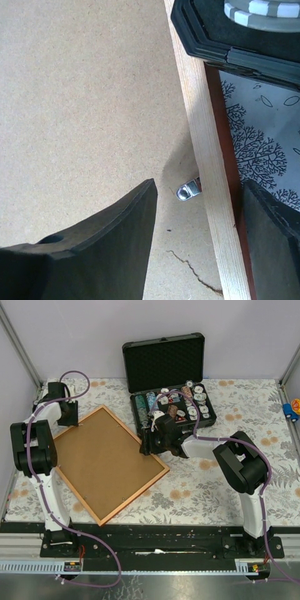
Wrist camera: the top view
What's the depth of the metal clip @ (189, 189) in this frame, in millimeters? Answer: Approximately 158 mm
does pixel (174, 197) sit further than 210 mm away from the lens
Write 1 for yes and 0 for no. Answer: 0
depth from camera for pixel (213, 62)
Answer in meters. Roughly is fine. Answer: Approximately 0.11 m
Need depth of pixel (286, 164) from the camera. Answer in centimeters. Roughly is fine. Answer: Approximately 13 cm
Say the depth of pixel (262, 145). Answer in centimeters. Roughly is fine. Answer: Approximately 14 cm
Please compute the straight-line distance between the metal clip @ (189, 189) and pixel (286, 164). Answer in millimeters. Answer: Approximately 52 mm
